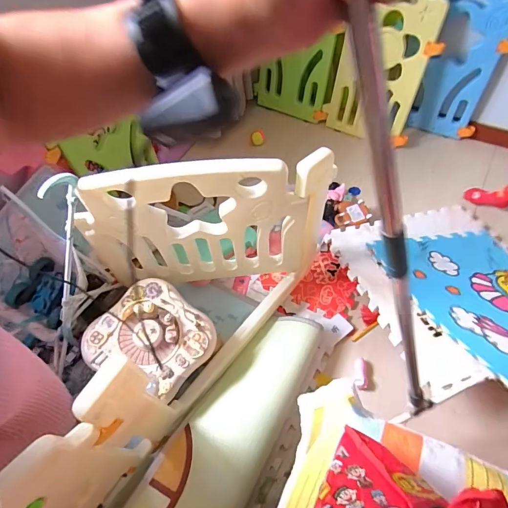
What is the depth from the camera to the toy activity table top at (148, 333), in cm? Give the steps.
Opposite edges: (172, 284), (94, 370)
True size across the view ≈ 30.4 cm
Size in pixels = √((172 − 94)² + (370 − 284)²) = 116 px
Focal length ≈ 370 px
Depth = focal length × true size / size in pixels = 370 × 30.4 / 116 = 97.0 cm
